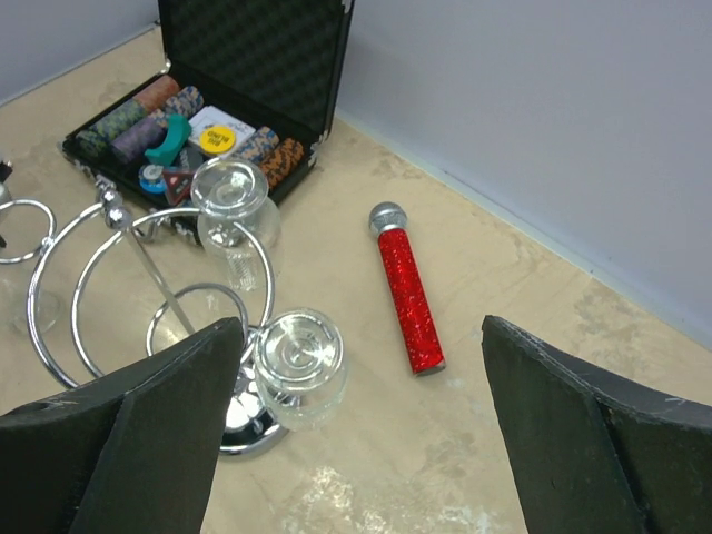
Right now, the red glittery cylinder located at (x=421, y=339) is 0.358 m from the gripper tips.
